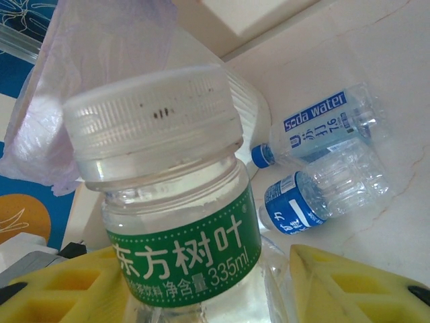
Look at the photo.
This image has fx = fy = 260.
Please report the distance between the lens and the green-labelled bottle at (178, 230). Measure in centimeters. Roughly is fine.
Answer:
6
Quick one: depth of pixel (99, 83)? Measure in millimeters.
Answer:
220
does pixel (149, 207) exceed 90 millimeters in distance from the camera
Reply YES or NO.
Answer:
NO
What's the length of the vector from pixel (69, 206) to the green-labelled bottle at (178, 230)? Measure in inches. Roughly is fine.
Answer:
28
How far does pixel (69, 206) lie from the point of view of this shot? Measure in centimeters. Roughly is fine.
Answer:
66
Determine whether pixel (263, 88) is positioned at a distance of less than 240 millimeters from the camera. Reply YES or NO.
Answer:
NO
